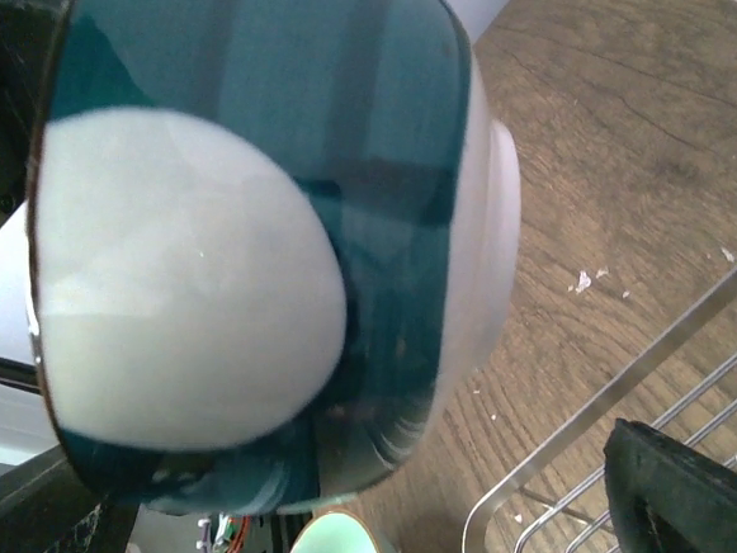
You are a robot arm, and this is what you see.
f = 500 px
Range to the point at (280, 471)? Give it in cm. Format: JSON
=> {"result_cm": 7.4}
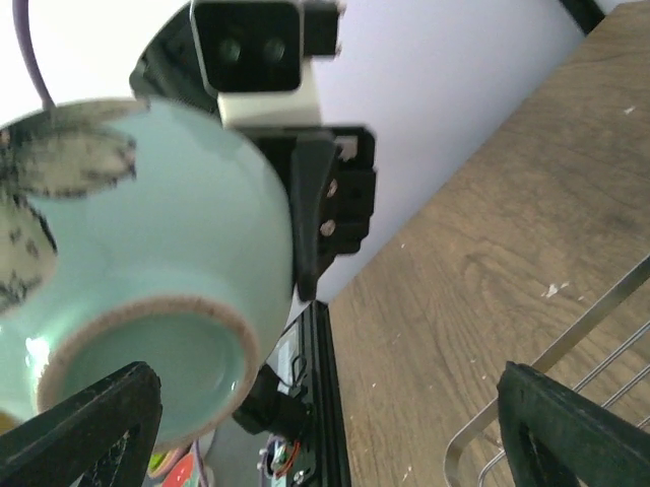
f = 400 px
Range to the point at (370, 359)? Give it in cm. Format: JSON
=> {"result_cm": 60.0}
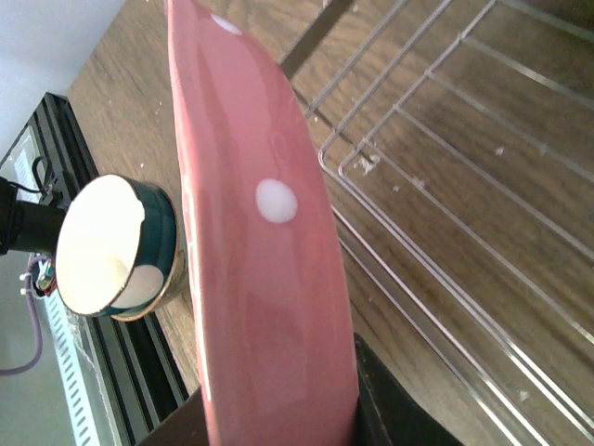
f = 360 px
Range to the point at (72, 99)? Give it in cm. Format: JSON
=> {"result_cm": 57.1}
